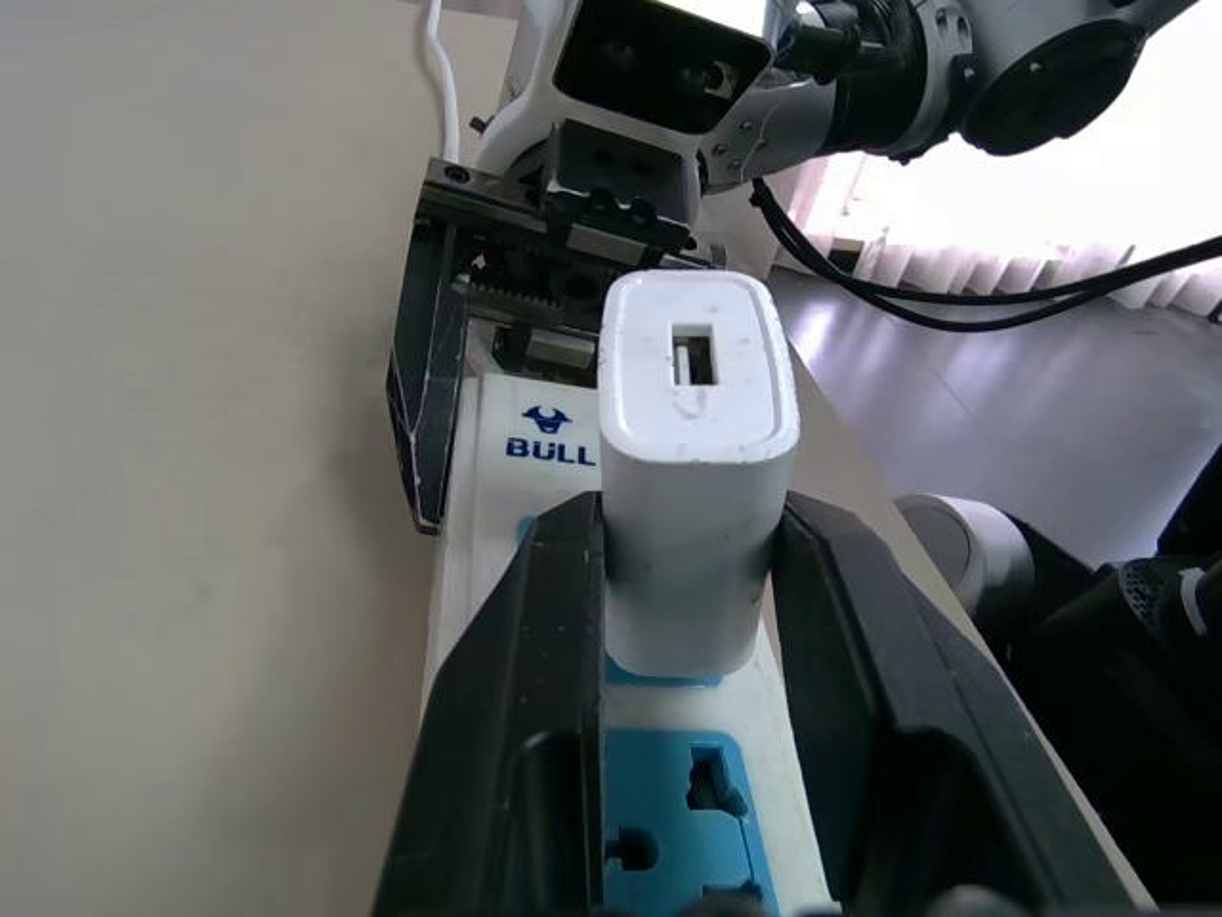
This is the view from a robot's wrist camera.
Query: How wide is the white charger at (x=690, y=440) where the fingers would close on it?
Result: Roughly 0.9 in.
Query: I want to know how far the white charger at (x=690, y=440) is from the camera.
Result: Roughly 3.3 in.
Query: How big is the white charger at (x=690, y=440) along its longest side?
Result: Roughly 2.3 in.
